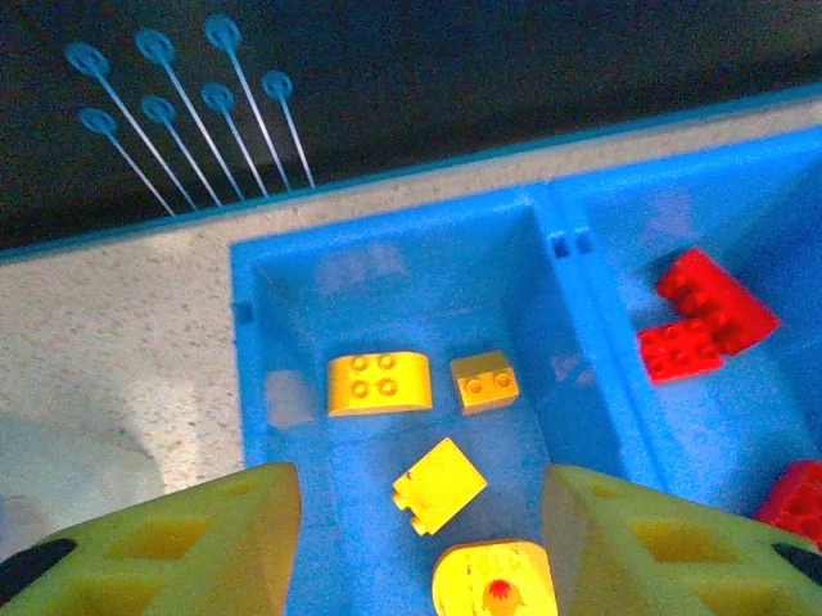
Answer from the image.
Question: Supposing the image were spun a quarter turn four times, would the small yellow brick at pixel (483, 377) lie to the right or left of the red block at pixel (703, 291)?
Answer: left

Question: If a robot that mixes up left and right were told to grab the one on the right in this view, which of the yellow lego at pixel (441, 484) or the red block at pixel (703, 291) would it grab?
Answer: the yellow lego

